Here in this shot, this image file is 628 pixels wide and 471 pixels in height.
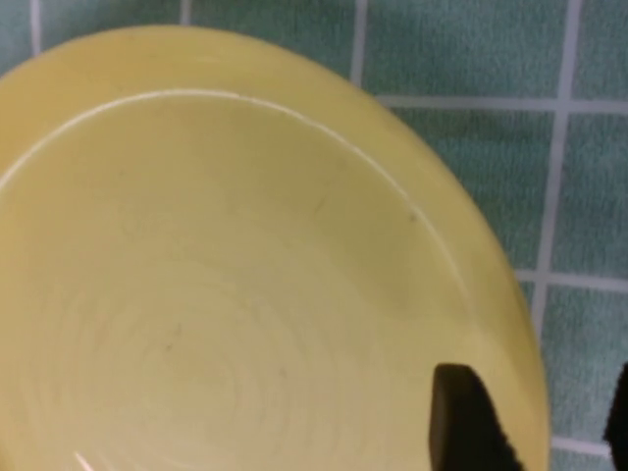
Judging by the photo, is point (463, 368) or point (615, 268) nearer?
point (463, 368)

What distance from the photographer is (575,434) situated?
15.6 centimetres

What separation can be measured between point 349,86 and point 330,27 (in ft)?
0.09

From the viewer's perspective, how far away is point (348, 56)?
0.16 m

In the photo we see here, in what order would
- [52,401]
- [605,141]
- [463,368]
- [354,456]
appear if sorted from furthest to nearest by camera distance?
[52,401]
[354,456]
[605,141]
[463,368]

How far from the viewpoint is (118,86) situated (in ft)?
0.56

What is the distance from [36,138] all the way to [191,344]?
79 mm

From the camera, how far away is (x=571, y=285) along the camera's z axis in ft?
0.50

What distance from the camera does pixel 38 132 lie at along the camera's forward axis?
0.18m

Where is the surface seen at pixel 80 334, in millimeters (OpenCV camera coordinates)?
(-72, 29, 191)

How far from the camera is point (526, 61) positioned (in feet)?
0.50

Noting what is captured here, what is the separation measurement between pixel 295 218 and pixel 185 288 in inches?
1.62

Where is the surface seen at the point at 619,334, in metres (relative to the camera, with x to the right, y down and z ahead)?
(0.079, 0.023, 0.151)

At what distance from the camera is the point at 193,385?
7.19 inches

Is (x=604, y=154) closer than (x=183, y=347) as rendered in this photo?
Yes

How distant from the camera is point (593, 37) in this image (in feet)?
0.48

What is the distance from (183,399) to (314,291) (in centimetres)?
5.5

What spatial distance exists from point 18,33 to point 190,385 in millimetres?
123

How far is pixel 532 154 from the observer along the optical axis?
0.15m

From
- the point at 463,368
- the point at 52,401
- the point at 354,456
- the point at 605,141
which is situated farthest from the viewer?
the point at 52,401

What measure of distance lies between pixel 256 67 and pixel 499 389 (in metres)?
0.10

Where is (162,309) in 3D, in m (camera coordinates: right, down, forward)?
(-0.044, 0.020, 0.183)

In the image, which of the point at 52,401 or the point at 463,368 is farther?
the point at 52,401
